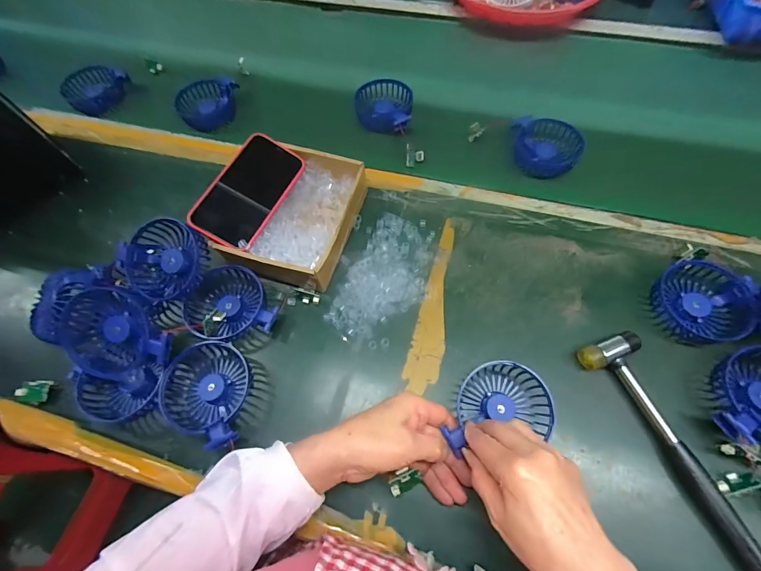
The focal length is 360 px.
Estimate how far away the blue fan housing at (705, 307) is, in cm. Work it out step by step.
Opposite edges: (648, 303), (760, 303)
Actual size across the view ~ 12.4 cm
Size in pixels = 760 - 648 = 112 px
Distance from the camera = focal length * actual size / size in pixels = 360 * 12.4 / 112 = 39.9 cm
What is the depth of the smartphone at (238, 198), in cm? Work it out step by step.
Opposite edges: (280, 144), (212, 241)
Actual size across the view ~ 14.7 cm
Size in pixels = sqrt((280 - 212)**2 + (241 - 144)**2) = 118 px
Distance from the camera = focal length * actual size / size in pixels = 360 * 14.7 / 118 = 44.8 cm
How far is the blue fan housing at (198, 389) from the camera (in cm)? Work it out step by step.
Opposite edges: (209, 341), (209, 449)
Actual size across the view ~ 11.8 cm
Size in pixels = 449 - 341 = 108 px
Distance from the camera = focal length * actual size / size in pixels = 360 * 11.8 / 108 = 39.3 cm
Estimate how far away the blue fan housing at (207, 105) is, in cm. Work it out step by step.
Opposite edges: (174, 105), (236, 105)
Actual size across the view ~ 10.2 cm
Size in pixels = 236 - 174 = 62 px
Distance from the camera = focal length * actual size / size in pixels = 360 * 10.2 / 62 = 59.2 cm
